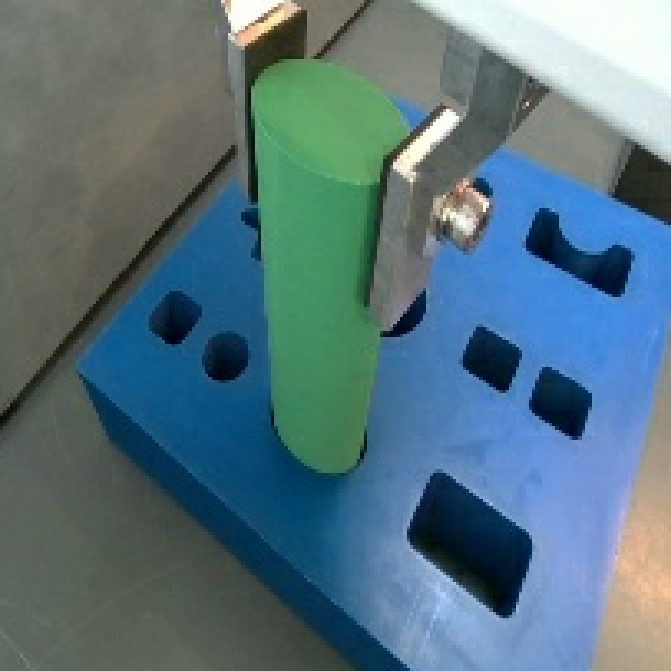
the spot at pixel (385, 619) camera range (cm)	19
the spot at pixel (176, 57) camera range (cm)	36
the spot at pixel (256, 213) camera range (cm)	29
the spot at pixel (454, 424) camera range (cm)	23
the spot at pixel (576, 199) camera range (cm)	30
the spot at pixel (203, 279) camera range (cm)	27
